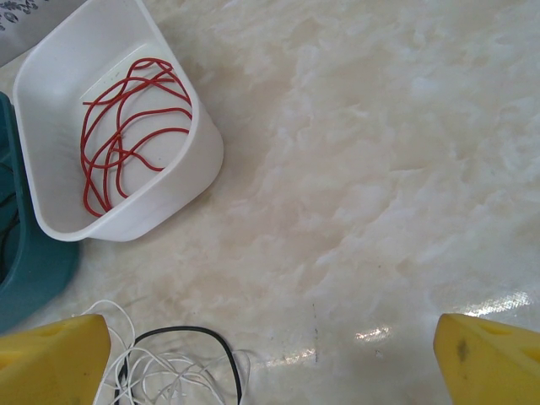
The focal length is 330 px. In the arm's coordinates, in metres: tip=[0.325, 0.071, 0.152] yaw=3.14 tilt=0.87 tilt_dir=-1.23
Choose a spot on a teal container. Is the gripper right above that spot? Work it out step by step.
Teal container: at (38, 265)
Where the gripper would land: (351, 327)
Offset right in the image ≈ -0.240 m
Offset up in the image ≈ 0.050 m
Image right, in the arm's axes = (cos(yaw), sin(yaw)) = (cos(3.14), sin(3.14)) = (-1.000, 0.002)
Image up, in the arm's axes = (-sin(yaw), cos(yaw)) = (-0.002, -1.000)
Move = offset right * image right + offset up * image up = -0.240 * (-1.000, 0.002) + 0.050 * (-0.002, -1.000) = (0.240, -0.050) m
Target = tip + move = (0.325, 0.071) + (0.240, -0.050) = (0.565, 0.021) m
Distance to move = sqrt(0.240^2 + (-0.050)^2) = 0.245 m
Lined up (within 0.02 m)? 0.245 >= 0.02, so no
